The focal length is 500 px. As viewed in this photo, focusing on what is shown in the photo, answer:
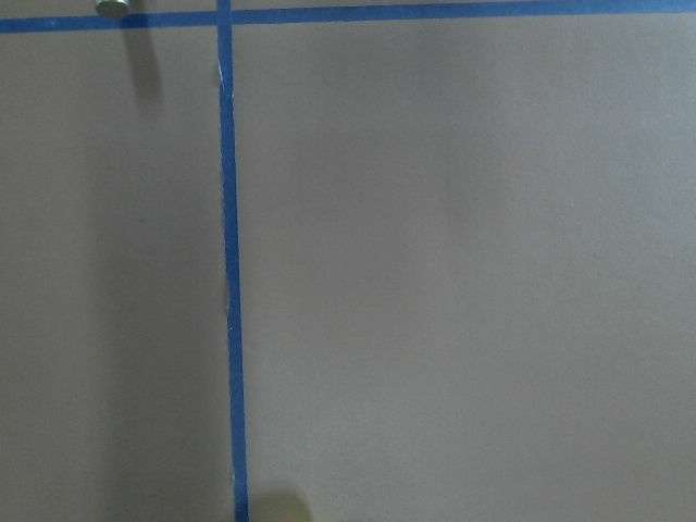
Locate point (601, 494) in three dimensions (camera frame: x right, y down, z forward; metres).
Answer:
(0.180, 0.168, 0.358)

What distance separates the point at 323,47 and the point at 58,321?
265mm

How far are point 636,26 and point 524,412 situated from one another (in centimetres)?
28.2

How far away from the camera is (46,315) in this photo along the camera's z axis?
1.147 ft

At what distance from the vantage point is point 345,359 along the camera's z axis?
0.35 metres

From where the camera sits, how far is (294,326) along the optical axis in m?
0.35

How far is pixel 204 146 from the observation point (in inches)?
13.71

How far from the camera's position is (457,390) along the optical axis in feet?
1.16

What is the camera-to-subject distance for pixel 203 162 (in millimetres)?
348

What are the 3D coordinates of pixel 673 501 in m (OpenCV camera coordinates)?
(0.233, 0.174, 0.359)

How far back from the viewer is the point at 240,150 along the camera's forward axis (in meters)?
0.35

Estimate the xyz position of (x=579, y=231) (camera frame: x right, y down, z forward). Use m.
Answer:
(0.161, -0.020, 0.353)

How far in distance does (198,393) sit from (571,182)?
30.0 cm

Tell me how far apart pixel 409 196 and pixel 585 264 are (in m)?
0.13

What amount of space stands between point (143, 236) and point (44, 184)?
0.253ft

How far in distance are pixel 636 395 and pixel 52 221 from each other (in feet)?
1.40

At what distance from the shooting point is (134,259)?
35.0cm

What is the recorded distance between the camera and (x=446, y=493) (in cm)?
35.6
